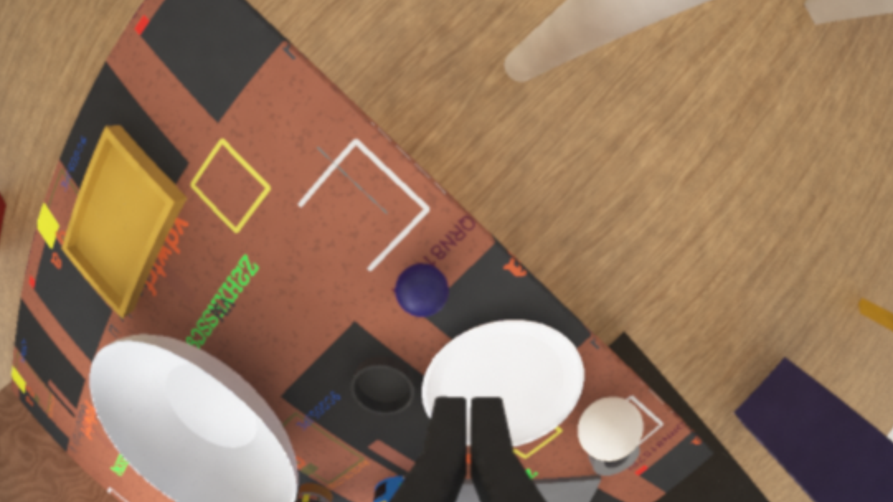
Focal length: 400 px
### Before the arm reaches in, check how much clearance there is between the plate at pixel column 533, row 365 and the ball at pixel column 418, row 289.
~3.6 centimeters

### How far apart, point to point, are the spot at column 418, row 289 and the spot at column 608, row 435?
~22.6 centimeters

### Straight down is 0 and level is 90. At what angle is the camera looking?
~18°

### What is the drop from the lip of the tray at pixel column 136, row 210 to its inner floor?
~1.4 centimeters

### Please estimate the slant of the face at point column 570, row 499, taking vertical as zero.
~90°

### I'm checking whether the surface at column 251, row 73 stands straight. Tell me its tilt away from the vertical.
~90°

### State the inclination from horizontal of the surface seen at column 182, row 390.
~0°

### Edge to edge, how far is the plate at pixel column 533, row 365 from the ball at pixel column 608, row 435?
~1.3 centimeters

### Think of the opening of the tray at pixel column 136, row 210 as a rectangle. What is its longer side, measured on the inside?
~14.4 centimeters

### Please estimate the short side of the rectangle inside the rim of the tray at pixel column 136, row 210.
~9.6 centimeters

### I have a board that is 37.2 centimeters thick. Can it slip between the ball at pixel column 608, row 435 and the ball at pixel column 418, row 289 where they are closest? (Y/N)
N

